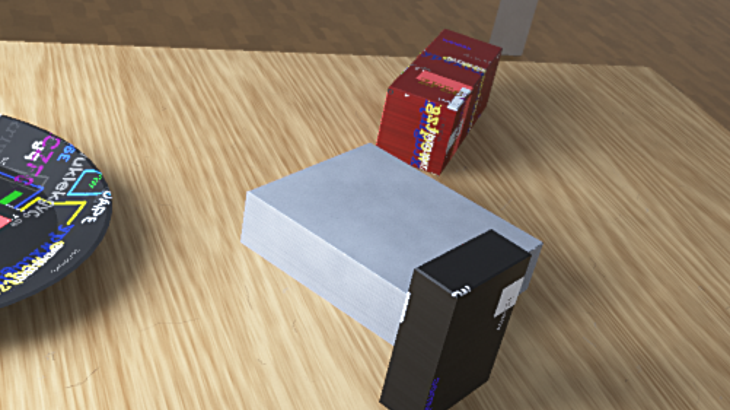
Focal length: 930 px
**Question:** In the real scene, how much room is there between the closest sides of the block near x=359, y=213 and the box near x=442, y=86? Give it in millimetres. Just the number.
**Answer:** 49

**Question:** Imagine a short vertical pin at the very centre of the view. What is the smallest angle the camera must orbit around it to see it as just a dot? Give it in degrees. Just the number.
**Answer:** 59

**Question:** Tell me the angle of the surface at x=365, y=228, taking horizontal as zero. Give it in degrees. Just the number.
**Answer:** 0

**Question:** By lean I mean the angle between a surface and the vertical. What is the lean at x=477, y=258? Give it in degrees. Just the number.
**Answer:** 90

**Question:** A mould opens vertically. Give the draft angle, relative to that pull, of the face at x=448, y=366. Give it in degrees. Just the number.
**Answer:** 0

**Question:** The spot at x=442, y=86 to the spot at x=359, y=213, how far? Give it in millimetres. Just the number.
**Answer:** 158

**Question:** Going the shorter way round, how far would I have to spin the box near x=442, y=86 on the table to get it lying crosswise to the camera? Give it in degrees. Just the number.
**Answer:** 69

